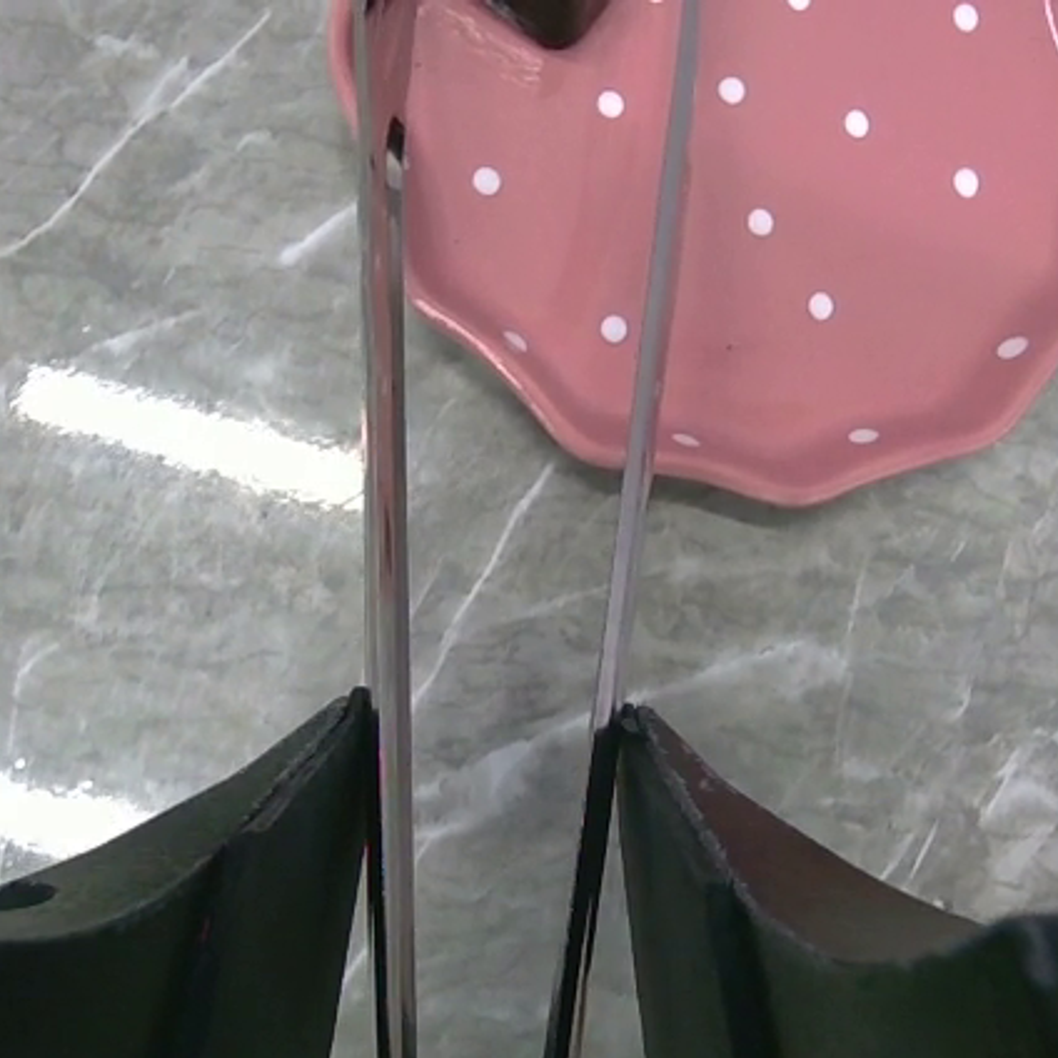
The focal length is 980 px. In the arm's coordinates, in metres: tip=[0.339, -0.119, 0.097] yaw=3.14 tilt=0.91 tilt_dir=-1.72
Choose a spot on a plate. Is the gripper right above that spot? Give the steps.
Plate: at (917, 198)
Spot straight below the gripper: (443, 685)
Offset right in the picture: about 0.113 m
Offset up in the picture: about 0.120 m
Picture right, in the arm's axes = (cos(yaw), sin(yaw)) = (cos(3.14), sin(3.14)) = (-1.000, 0.002)
Picture up, in the arm's axes = (-sin(yaw), cos(yaw)) = (-0.002, -1.000)
Move = offset right * picture right + offset up * picture up = 0.113 * (-1.000, 0.002) + 0.120 * (-0.002, -1.000) = (-0.113, -0.120) m
New position = tip + move = (0.339, -0.119) + (-0.113, -0.120) = (0.226, -0.239) m
Length of the move = sqrt((-0.113)^2 + (-0.120)^2) = 0.165 m
Lined up (within 0.02 m)? 0.165 >= 0.02, so no
